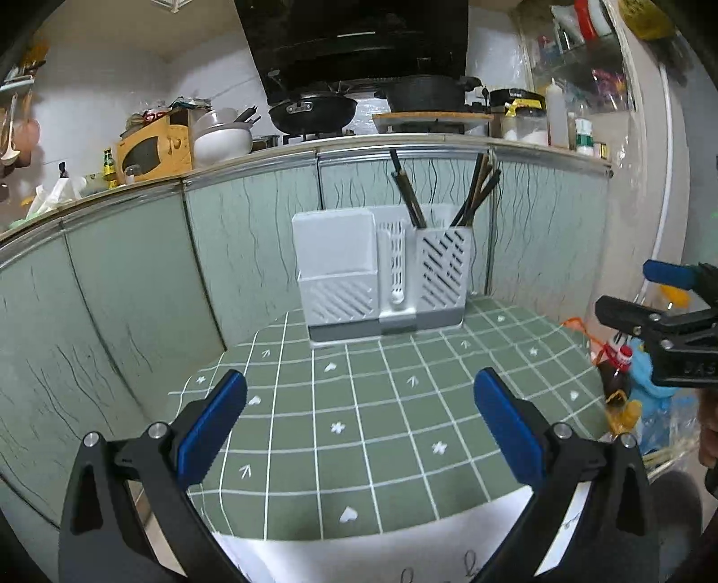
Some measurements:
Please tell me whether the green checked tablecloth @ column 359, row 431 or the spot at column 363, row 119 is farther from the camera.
The spot at column 363, row 119.
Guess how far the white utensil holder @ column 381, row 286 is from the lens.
37.5 cm.
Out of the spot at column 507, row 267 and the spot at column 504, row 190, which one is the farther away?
The spot at column 507, row 267.
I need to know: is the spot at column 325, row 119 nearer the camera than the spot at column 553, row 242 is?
No.
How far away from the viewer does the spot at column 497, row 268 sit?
69.9 cm.
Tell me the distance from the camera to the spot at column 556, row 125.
55.3 cm.
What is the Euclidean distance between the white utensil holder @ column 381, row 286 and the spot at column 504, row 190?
48.6 cm.
